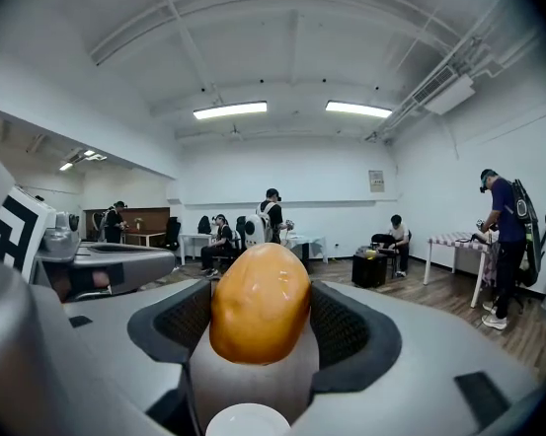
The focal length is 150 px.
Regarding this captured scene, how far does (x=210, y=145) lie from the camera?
371.1cm

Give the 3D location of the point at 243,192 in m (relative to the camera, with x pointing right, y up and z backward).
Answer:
(-0.756, 0.647, -3.752)

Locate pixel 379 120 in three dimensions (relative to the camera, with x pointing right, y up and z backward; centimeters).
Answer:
(268.4, 231.2, -289.8)

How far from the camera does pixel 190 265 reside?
3.27 metres

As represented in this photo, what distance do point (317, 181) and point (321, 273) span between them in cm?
216.5

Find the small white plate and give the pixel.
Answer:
(245, 433)

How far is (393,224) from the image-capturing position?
2.75 meters

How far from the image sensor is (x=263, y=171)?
12.187ft

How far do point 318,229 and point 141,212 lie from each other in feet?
18.14

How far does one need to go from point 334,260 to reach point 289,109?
377.4 cm

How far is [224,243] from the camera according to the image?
2.94m

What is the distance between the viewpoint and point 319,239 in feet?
9.23

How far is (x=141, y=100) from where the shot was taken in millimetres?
1882

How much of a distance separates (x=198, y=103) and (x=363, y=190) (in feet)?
14.53

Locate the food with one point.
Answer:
[262, 303]

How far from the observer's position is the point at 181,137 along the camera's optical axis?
3262 millimetres

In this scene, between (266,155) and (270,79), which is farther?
(266,155)

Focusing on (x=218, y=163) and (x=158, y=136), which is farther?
(x=218, y=163)

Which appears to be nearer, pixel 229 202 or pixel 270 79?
pixel 270 79
